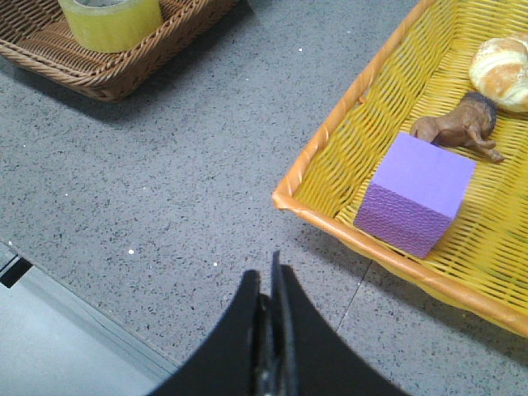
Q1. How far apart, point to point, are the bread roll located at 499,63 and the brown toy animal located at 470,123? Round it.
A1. approx 8 cm

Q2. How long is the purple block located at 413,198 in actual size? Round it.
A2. Estimated 8 cm.

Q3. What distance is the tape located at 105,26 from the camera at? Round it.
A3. I'd say 46 cm.

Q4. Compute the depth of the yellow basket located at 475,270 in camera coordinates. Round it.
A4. It's about 32 cm away.

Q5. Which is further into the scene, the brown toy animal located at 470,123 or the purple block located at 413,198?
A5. The brown toy animal is further.

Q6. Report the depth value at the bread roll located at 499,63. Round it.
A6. It's 40 cm away.

